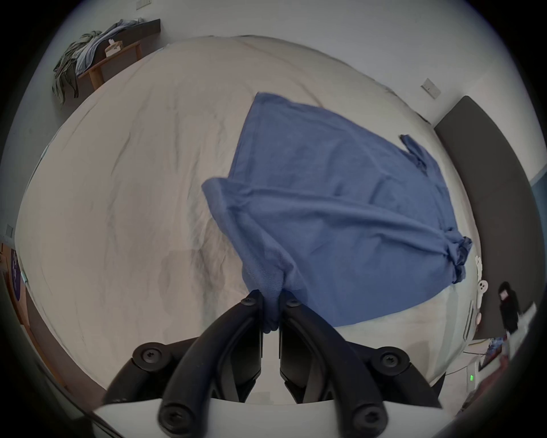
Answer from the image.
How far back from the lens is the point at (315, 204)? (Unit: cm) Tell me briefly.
From the lens, the point at (315, 204) is about 18.6 centimeters away.

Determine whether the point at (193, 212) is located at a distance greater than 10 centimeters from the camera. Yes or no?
Yes

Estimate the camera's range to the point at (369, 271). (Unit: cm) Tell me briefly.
The depth of the point at (369, 271) is 18.1 centimeters.

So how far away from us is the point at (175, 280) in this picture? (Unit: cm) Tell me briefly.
The camera is separated from the point at (175, 280) by 14.0 centimeters.

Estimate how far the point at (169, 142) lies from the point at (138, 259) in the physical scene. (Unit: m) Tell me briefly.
The real-world distance between the point at (138, 259) and the point at (169, 142) is approximately 0.170 meters.

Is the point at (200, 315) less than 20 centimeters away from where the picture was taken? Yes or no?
Yes

